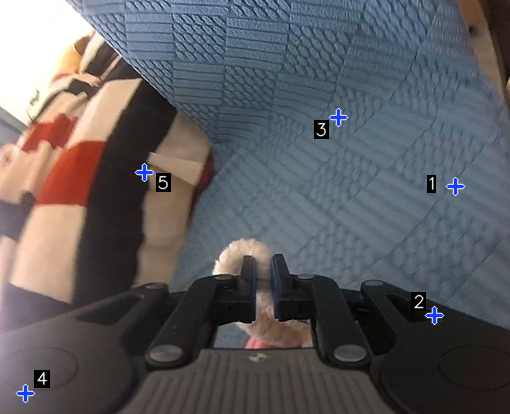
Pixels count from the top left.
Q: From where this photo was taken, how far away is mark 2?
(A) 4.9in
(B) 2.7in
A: (B)
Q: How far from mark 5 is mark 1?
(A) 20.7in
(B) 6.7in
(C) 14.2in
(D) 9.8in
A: (C)
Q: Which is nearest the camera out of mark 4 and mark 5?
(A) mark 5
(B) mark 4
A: (B)
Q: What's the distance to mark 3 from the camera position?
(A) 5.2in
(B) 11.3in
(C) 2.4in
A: (B)
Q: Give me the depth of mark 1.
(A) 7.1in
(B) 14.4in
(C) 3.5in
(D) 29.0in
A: (A)
